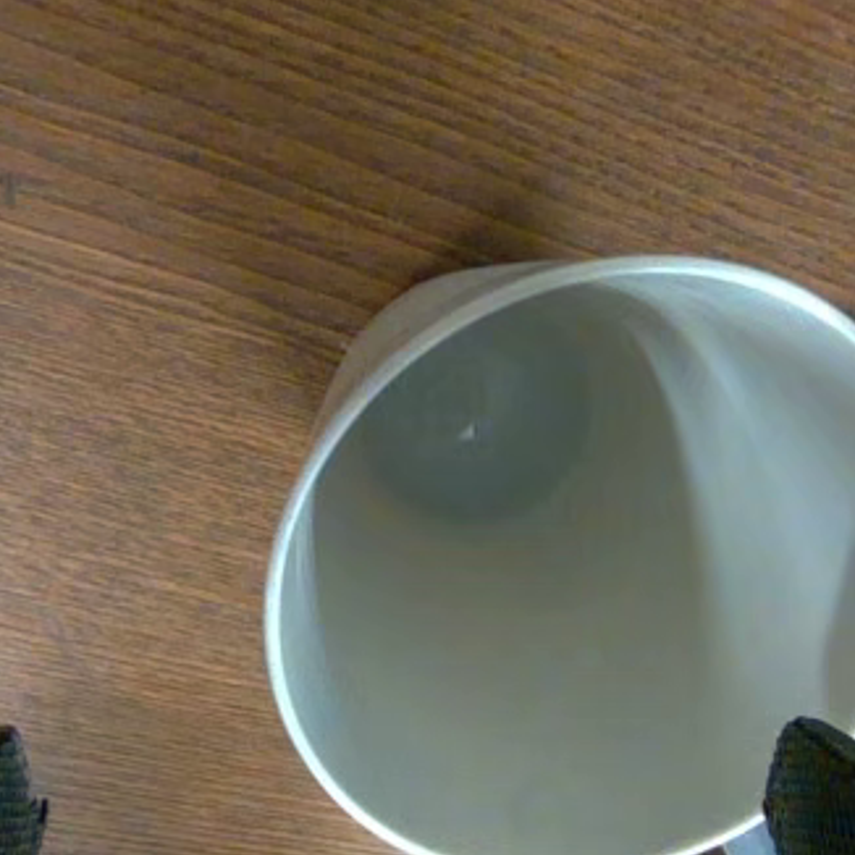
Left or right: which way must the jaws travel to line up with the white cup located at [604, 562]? Right.
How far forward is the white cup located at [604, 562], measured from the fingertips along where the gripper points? 6.3 cm.
